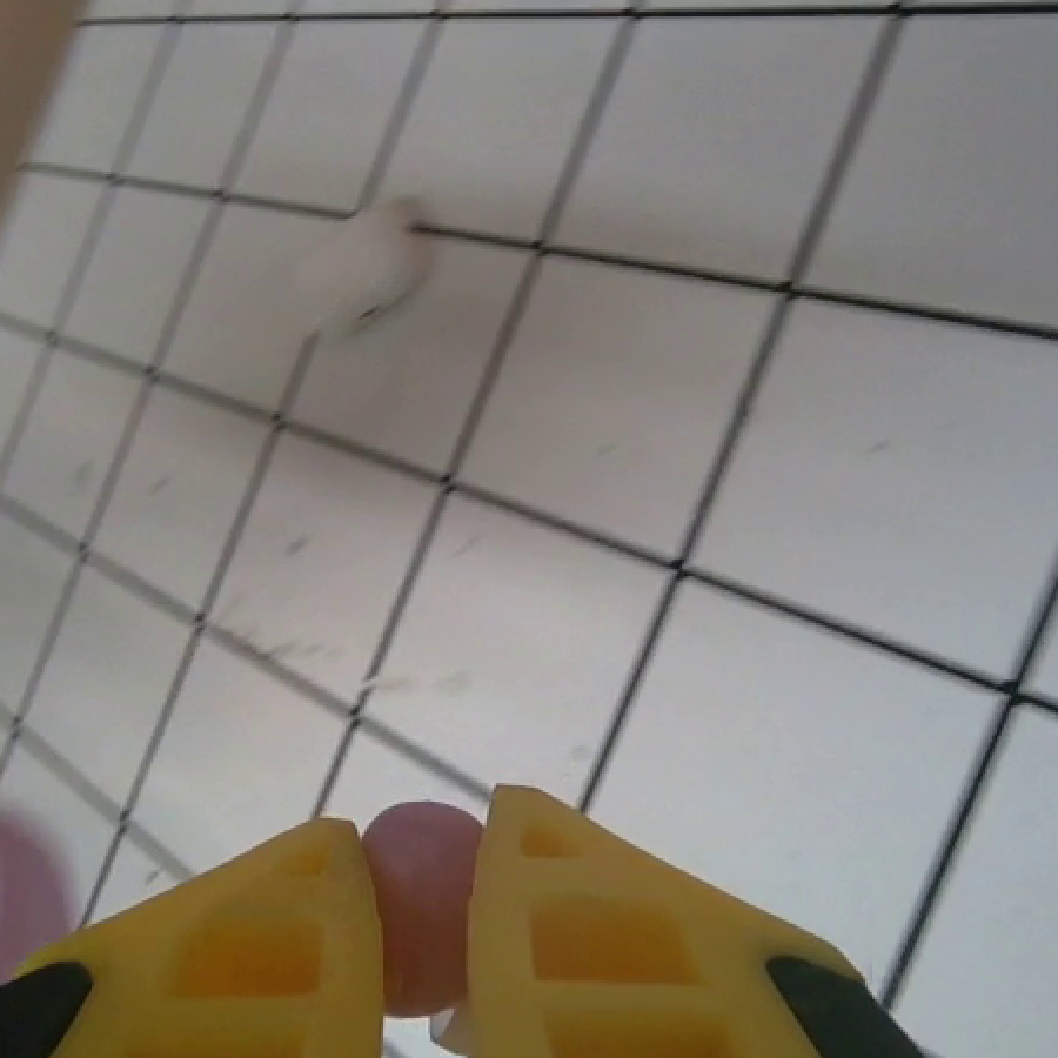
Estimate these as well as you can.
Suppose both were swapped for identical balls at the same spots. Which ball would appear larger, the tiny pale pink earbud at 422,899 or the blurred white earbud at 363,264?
The tiny pale pink earbud.
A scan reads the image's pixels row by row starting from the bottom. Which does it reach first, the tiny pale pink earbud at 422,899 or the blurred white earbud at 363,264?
The tiny pale pink earbud.
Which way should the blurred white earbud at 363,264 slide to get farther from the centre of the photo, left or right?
Left.
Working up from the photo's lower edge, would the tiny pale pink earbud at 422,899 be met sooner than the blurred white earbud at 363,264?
Yes.
